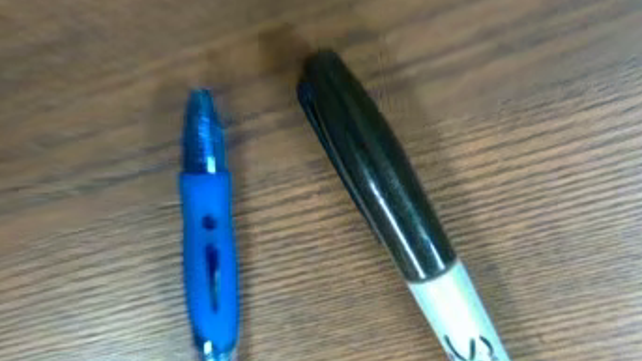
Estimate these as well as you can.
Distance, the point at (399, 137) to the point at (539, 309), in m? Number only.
0.052

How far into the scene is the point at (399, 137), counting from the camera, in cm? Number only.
13.1

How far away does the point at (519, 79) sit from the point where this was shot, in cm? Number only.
12.8

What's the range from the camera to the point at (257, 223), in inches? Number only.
5.4

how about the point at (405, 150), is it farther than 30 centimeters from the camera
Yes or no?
no

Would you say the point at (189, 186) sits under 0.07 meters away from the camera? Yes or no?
no

